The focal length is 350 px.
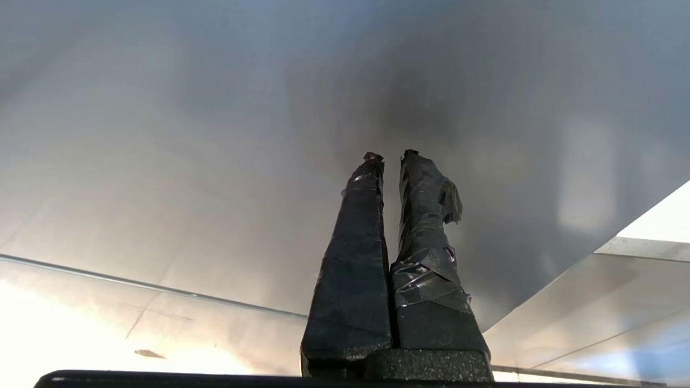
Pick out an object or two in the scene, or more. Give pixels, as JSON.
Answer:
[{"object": "plain grey panel", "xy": [215, 135]}]

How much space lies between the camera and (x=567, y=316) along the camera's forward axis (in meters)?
0.55

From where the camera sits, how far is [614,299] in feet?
1.60

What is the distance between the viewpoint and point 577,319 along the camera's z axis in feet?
1.83
